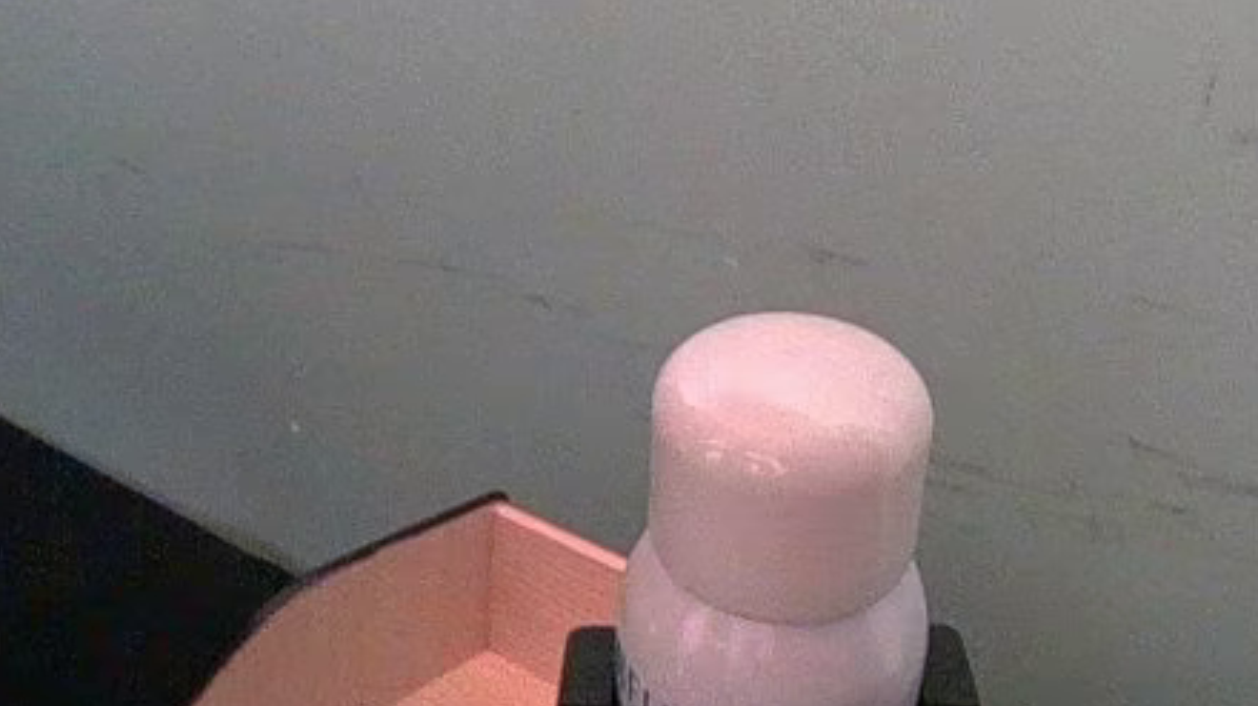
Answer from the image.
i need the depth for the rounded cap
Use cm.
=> roughly 12.2 centimetres
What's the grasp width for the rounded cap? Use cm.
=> roughly 3.1 centimetres
